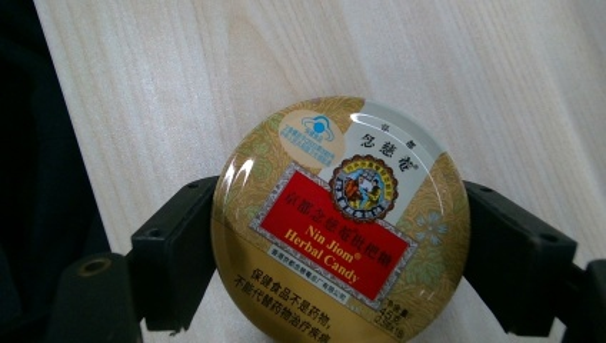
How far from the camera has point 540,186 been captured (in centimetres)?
10.7

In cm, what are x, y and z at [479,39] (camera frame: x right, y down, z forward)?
(6.4, -4.8, 11.1)

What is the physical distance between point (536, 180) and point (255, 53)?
0.358 feet

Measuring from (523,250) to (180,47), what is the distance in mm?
121

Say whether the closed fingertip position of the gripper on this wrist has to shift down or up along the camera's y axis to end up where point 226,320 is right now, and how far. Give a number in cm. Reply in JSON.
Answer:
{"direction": "down", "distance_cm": 4.3}

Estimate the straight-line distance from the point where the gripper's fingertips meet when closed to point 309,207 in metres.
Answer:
0.04

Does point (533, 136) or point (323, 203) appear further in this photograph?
point (533, 136)

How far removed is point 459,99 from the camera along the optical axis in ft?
0.36

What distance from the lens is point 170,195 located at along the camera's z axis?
0.360ft

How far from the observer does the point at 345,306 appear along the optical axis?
0.08 meters

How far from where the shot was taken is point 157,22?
0.374 feet

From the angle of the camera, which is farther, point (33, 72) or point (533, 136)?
point (33, 72)

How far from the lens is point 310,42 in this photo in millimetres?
112

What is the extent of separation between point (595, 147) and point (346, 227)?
0.10m

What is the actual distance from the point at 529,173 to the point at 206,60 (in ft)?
0.40

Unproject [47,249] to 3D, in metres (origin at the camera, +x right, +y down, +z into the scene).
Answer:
(-0.147, 0.045, 0.178)

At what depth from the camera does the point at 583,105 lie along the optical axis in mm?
109

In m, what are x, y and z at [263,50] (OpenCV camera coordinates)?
(-0.014, -0.044, 0.112)

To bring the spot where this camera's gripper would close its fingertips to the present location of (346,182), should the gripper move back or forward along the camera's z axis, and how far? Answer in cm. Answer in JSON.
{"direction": "back", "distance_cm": 3.4}

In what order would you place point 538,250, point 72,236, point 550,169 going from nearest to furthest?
point 538,250, point 550,169, point 72,236

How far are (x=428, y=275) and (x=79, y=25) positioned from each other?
14.5 cm

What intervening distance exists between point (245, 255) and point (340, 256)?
2.4cm

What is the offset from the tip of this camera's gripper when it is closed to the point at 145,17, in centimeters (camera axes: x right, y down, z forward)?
(-6.7, -6.6, 0.2)

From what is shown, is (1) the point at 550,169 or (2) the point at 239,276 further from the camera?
(1) the point at 550,169

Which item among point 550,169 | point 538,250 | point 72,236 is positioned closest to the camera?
point 538,250

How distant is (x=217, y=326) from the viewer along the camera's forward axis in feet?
0.35

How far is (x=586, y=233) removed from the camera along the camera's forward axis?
10.6cm
